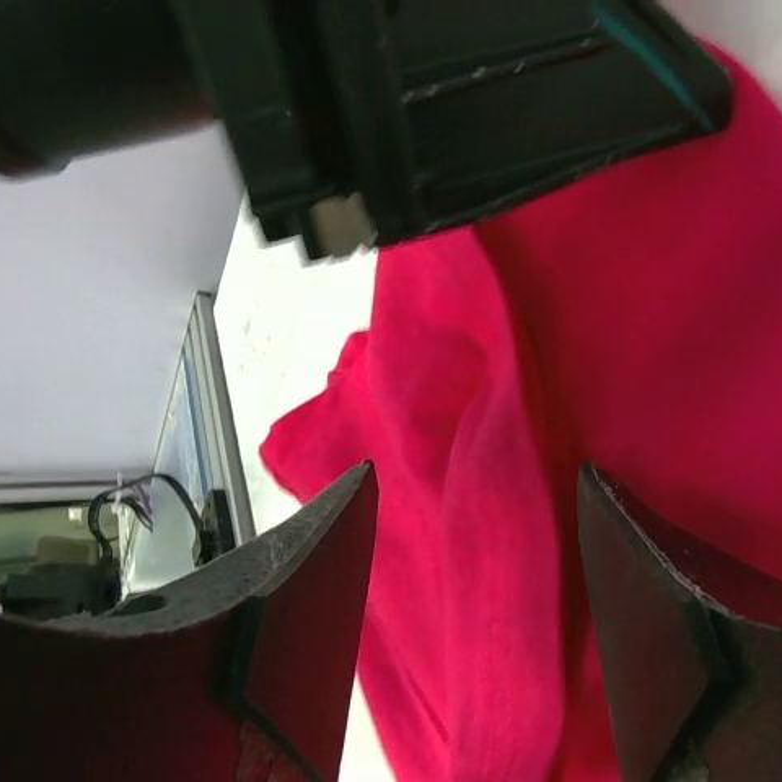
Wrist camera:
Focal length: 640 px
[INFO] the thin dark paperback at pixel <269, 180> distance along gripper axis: Thin dark paperback not visible.
[INFO] shirt in frame: Yes.
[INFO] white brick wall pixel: White brick wall not visible.
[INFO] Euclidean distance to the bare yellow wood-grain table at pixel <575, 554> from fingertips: Not in frame.
